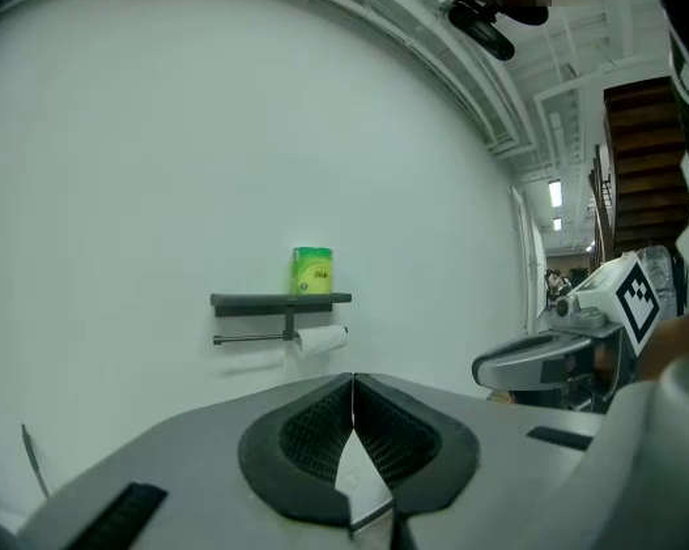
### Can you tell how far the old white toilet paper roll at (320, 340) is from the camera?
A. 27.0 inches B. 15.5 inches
B. 15.5 inches

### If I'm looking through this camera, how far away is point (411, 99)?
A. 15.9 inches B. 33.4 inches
B. 33.4 inches

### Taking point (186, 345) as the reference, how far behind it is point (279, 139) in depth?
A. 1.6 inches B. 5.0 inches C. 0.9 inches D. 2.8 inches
B. 5.0 inches

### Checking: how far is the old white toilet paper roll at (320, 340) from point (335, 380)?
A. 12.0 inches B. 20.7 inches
A. 12.0 inches

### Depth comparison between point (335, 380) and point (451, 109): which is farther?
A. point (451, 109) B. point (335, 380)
A. point (451, 109)

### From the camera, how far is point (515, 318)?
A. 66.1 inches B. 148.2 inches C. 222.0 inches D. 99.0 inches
A. 66.1 inches

